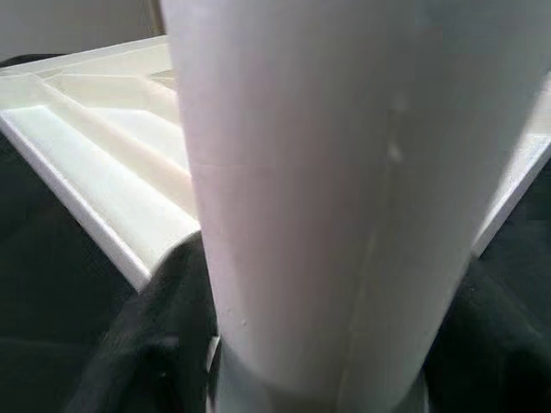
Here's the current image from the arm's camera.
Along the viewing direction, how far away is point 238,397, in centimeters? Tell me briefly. Point 238,397 lies at roughly 6.4 cm from the camera.
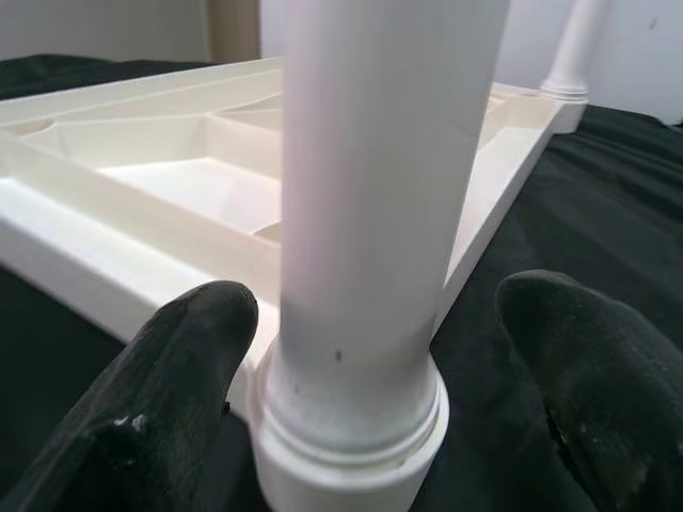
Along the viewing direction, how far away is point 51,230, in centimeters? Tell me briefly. Point 51,230 lies at roughly 16.4 cm from the camera.
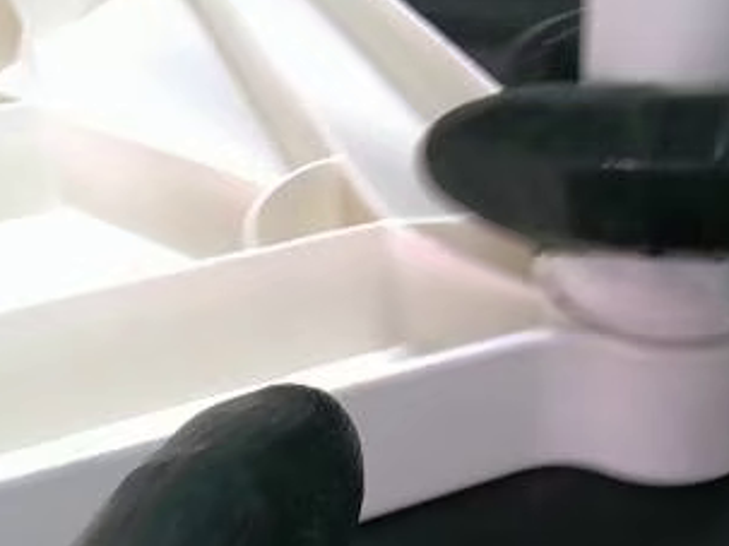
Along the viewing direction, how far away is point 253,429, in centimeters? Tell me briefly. Point 253,429 lies at roughly 8.6 cm from the camera.
